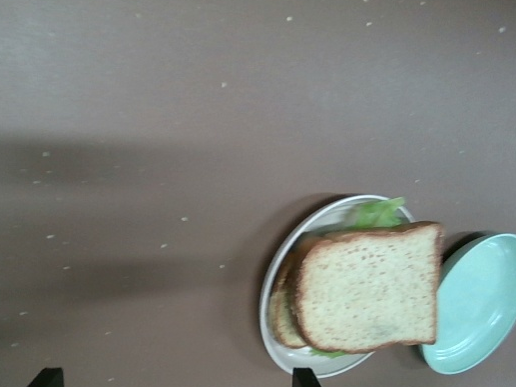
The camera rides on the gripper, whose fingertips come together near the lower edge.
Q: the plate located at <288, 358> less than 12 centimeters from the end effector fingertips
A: No
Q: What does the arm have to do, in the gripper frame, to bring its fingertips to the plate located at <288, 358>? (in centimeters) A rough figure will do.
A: right by 10; down by 9; forward by 24
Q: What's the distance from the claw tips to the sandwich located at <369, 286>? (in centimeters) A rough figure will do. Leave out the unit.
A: 25
